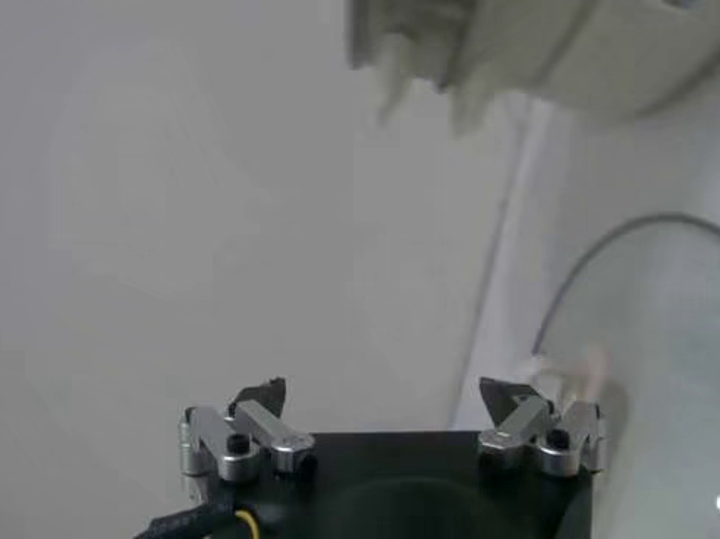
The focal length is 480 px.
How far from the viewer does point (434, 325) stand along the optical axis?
664 millimetres

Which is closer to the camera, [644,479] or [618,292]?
[644,479]

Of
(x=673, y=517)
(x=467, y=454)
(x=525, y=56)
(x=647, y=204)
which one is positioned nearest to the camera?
(x=467, y=454)

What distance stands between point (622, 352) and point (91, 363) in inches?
25.49

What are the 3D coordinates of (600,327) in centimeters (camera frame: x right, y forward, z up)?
(17.3, 34.6, -4.2)

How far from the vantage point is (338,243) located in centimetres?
65.0

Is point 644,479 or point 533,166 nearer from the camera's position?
point 644,479

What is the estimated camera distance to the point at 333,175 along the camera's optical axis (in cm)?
64.0

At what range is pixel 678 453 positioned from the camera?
0.806ft

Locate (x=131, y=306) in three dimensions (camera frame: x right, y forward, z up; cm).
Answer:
(-31.2, 65.2, -5.1)

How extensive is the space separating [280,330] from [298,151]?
242 mm

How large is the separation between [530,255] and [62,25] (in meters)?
0.655

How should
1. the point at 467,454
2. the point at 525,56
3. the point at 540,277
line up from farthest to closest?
the point at 540,277 → the point at 525,56 → the point at 467,454

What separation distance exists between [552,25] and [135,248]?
56.6 cm

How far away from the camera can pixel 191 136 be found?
0.632 meters

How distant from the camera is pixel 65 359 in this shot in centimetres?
65.4

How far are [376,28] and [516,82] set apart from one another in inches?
3.96

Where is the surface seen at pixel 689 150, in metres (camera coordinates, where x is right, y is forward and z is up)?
(0.201, 0.293, 0.073)

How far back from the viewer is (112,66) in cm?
62.6

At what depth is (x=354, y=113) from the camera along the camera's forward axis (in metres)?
0.631

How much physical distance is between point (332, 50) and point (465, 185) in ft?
0.808

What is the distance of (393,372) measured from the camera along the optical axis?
0.672m
